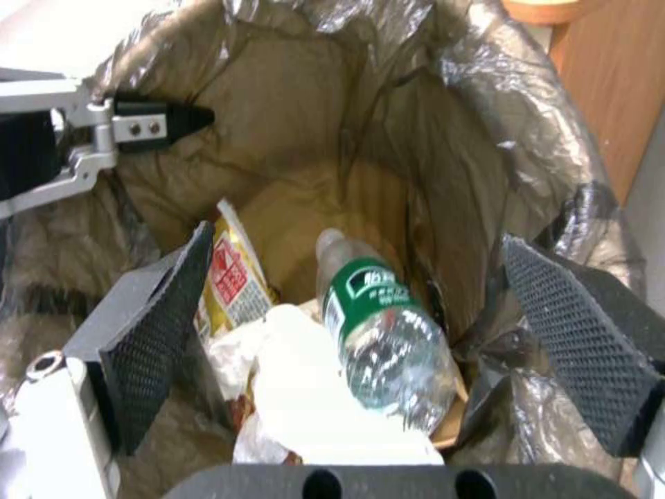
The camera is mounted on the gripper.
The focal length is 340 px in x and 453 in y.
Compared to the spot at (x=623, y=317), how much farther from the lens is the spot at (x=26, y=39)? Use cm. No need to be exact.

about 29 cm

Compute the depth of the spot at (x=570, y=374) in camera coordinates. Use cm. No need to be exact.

about 9 cm

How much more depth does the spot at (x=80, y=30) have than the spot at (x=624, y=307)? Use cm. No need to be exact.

about 31 cm

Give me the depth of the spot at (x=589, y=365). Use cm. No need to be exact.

about 8 cm

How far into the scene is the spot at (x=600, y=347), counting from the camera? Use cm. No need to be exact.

about 8 cm

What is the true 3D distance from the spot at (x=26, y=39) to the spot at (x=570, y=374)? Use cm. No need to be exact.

about 53 cm

